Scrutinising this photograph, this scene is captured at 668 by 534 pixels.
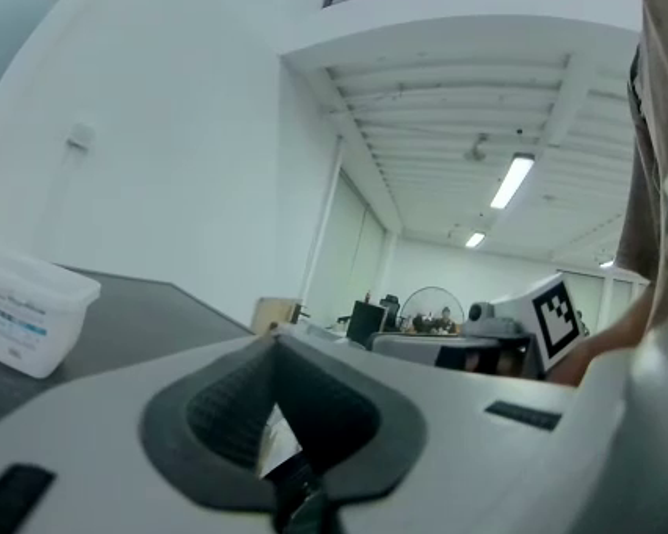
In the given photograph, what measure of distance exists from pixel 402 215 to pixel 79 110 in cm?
516.3

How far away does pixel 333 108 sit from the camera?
1.86m

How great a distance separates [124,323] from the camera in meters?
0.28

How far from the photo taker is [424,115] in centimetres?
192.0

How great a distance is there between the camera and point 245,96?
1.06 m

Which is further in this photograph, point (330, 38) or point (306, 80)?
point (306, 80)

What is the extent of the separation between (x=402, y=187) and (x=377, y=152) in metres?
1.03

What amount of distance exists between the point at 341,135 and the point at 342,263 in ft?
5.79

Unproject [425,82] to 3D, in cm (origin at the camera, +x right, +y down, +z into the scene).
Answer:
(80.7, -138.8, 152.6)

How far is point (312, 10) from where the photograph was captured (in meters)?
1.30

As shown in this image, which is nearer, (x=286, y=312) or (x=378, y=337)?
(x=378, y=337)

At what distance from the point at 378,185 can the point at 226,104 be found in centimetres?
276.1

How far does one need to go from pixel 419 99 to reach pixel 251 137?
1.51 m

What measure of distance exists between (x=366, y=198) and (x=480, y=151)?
6.945 feet

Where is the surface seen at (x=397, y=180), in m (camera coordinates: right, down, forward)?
(0.999, -1.265, 3.475)

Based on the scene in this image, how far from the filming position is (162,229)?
34.50 inches

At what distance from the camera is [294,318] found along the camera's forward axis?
6.688 ft

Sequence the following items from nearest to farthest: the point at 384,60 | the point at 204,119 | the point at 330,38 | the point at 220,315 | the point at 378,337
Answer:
the point at 378,337 → the point at 220,315 → the point at 204,119 → the point at 330,38 → the point at 384,60

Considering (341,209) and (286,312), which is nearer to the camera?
(286,312)

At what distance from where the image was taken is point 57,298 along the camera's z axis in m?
0.11

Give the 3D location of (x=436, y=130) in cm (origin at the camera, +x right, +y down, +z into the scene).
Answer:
(108.1, -128.5, 210.3)

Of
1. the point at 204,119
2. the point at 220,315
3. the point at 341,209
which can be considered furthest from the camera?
the point at 341,209

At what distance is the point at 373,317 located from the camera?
3013 mm
